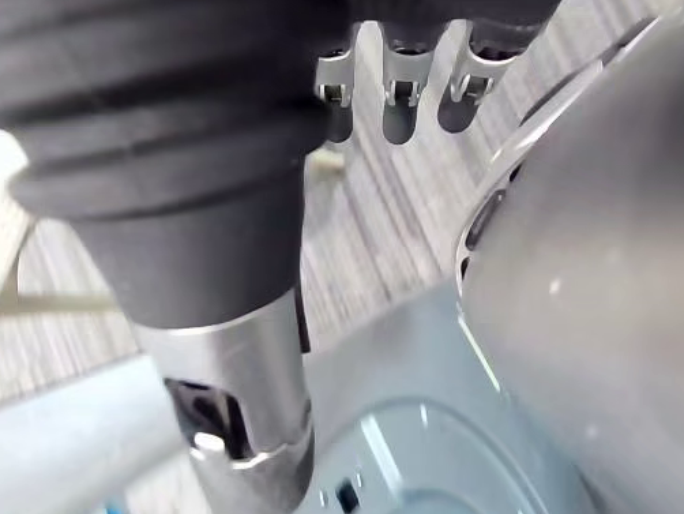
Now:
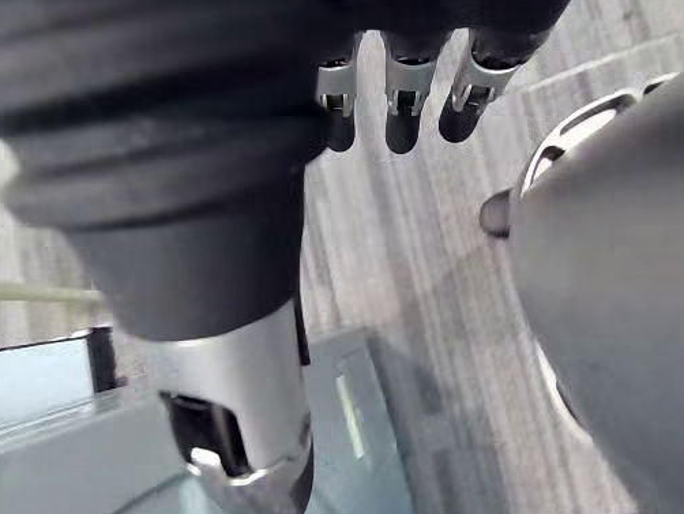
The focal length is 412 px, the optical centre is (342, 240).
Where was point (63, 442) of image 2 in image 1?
hidden
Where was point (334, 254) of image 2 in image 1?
[423, 202]
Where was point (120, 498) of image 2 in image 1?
hidden
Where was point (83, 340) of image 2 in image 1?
hidden
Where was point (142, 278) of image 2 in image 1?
on the gripper
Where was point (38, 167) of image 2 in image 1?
on the gripper
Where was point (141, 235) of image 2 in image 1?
on the gripper
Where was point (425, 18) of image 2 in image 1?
on the gripper
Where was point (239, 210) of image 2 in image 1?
on the gripper
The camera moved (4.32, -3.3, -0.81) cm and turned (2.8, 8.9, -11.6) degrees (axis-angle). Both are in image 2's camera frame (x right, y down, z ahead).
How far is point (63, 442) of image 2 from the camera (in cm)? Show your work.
Same point in image 1: hidden, so can't triangulate
Depth by eye ≈ 20.1 cm
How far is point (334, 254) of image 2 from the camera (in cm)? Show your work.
Same point in image 1: (423, 202)
Lens distortion: small
With the camera's turn undone = (423, 202) rotated by (-2.8, -8.9, 11.6) degrees = (362, 233)
Disparity in x = 362 − 334 = 28 px
Pixels from centre = 362 − 342 = 20 px
Depth = (focal length × move right − pixels from centre × move ahead) ÷ disparity = (412 × 4.32 − 20 × (-0.81)) ÷ 28 = (1779.84 − (-16.2)) ÷ 28 = 1796.04 ÷ 28 = 64.1 cm
